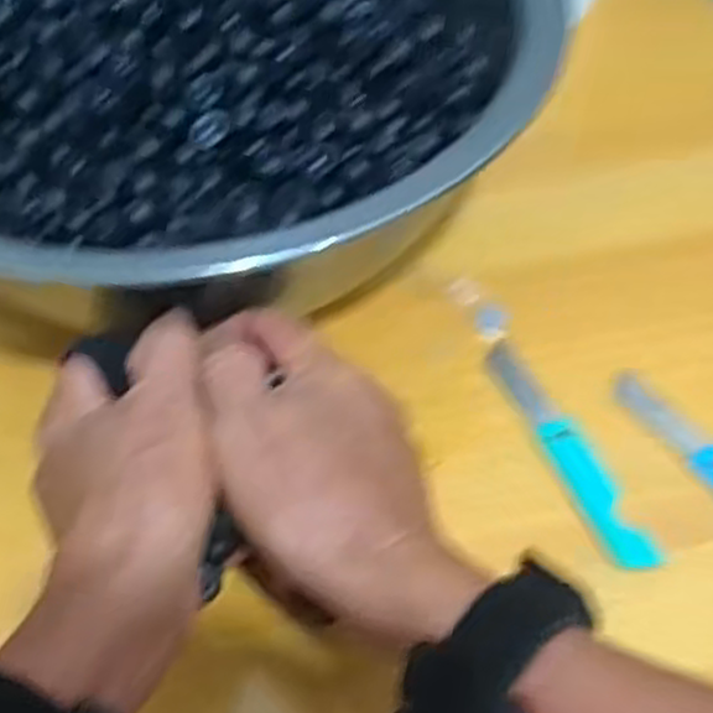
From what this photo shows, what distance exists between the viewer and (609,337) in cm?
44.2

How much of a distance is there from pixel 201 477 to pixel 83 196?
20.6cm

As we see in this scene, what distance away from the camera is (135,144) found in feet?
1.471

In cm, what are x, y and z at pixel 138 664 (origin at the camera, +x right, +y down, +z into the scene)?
(-6.3, 8.8, 25.9)

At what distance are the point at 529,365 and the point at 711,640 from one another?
139 mm

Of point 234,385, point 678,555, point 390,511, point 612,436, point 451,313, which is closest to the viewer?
point 390,511

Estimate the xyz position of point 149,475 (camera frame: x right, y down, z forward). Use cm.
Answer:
(-6.3, 3.6, 28.1)

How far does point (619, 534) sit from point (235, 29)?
28.3 centimetres

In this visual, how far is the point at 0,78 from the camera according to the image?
436 millimetres

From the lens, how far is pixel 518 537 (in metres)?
0.370

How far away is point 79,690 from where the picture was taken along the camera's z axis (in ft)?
0.786

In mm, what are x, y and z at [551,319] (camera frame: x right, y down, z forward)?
(87, -15, 447)

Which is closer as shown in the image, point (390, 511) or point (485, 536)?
point (390, 511)

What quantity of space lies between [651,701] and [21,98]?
1.219 ft

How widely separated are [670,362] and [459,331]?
0.300 ft

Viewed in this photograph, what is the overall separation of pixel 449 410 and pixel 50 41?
256 millimetres

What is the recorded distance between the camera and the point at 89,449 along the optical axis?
29.0cm

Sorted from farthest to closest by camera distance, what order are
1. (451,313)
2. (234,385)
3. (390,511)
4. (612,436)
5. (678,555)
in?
(451,313), (612,436), (678,555), (234,385), (390,511)

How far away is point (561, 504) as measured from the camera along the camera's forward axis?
1.239ft

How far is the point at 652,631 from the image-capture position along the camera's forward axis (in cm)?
34.2

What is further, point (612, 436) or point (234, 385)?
point (612, 436)

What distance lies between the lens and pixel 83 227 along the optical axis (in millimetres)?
437
